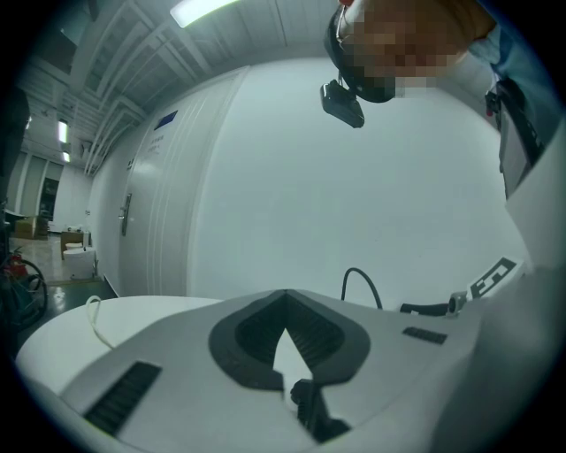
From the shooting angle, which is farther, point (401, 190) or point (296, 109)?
point (296, 109)

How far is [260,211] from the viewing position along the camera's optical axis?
441mm

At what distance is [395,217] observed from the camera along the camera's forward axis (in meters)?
0.360

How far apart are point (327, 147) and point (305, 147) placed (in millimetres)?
78

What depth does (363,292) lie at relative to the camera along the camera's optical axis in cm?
35.9

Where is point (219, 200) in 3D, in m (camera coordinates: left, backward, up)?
(0.249, -0.474, 0.098)

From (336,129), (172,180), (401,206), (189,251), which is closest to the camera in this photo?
(401,206)

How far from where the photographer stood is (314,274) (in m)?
0.393

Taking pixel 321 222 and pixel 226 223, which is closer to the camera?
pixel 321 222

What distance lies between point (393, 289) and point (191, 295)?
0.762 meters

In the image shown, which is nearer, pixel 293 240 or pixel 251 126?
pixel 293 240

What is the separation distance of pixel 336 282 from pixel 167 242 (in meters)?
0.733

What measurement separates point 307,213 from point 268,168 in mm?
213

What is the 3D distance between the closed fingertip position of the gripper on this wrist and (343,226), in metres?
0.332

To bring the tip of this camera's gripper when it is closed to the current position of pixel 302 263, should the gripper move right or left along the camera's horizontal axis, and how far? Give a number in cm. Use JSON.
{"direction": "right", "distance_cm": 4.7}

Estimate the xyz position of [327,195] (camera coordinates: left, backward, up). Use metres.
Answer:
(-0.134, -0.406, 0.098)

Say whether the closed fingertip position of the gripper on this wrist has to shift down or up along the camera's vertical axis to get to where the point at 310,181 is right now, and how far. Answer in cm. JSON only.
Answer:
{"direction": "up", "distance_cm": 19.8}

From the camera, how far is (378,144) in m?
0.386

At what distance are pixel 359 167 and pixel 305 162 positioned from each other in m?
0.184

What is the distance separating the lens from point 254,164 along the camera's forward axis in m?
0.462

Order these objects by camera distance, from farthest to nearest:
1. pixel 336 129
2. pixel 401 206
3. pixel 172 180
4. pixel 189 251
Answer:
pixel 172 180 → pixel 189 251 → pixel 336 129 → pixel 401 206

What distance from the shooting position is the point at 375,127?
15.40 inches

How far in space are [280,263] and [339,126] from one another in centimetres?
54.3

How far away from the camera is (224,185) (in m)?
0.477

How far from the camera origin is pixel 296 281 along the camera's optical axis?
1.313ft

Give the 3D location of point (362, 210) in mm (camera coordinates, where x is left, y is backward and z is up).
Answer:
(-240, -383, 50)

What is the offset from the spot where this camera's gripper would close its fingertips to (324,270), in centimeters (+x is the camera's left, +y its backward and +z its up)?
(-11.1, -27.9, -8.3)
